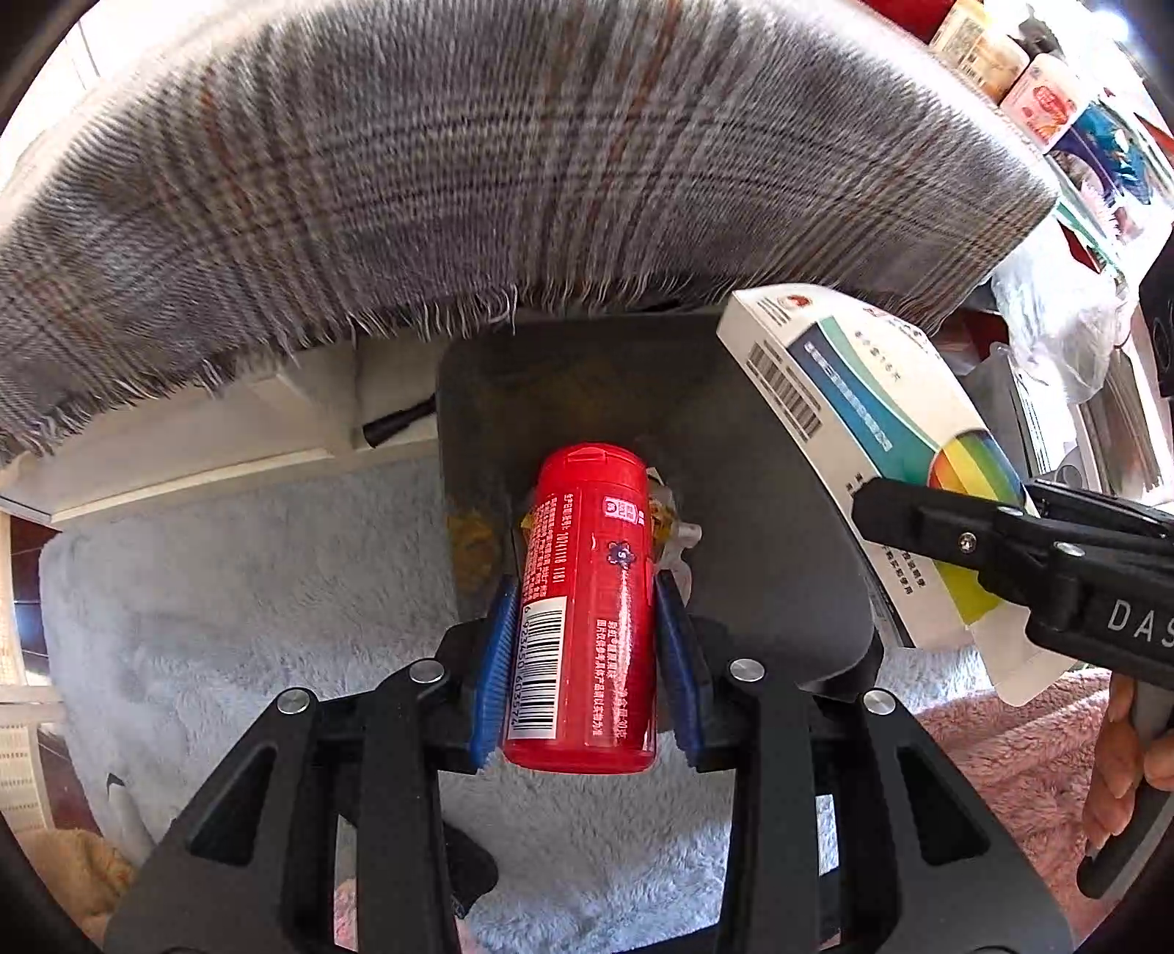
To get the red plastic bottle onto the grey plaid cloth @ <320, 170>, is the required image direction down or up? up
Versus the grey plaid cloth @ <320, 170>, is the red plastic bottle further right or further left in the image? right
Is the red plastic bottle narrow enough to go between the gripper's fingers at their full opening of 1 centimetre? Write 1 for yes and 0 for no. 0
